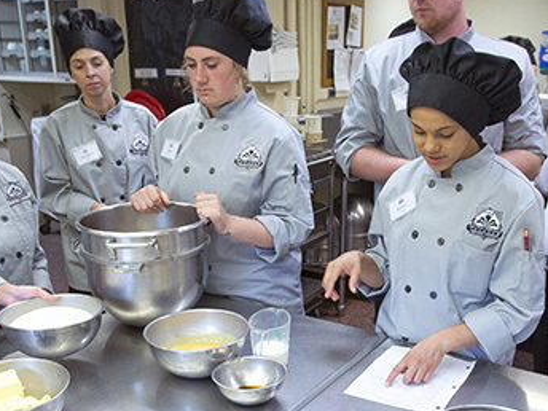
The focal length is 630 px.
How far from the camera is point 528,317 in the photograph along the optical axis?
4.54 ft

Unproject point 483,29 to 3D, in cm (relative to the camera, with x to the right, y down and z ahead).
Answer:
(222, -184, 663)

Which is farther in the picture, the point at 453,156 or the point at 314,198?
the point at 314,198

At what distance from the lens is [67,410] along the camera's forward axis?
1365mm

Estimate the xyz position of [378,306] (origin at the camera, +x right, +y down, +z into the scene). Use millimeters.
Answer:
(310, 300, 1818)

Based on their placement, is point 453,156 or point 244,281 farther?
point 244,281

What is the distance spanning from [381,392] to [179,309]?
601 millimetres

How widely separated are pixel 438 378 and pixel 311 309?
8.61 ft

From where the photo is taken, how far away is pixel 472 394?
4.36 ft

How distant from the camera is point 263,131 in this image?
2.02 meters

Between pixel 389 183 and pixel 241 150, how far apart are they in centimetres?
52

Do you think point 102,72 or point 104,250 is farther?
point 102,72

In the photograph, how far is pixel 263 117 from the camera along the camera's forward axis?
2060 millimetres

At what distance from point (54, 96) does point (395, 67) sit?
4.88 meters

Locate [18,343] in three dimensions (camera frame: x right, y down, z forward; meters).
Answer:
(-0.57, 0.32, 1.49)

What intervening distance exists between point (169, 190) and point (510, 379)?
1.25m

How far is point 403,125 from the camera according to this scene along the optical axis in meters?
2.16

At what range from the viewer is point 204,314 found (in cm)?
166

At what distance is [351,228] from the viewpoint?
4070mm

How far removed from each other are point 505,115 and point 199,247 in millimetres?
840

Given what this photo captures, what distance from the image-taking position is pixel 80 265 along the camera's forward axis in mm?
2619

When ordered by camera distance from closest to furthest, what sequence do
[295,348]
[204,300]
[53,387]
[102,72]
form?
[53,387], [295,348], [204,300], [102,72]

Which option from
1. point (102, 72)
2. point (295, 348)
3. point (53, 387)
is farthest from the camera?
point (102, 72)
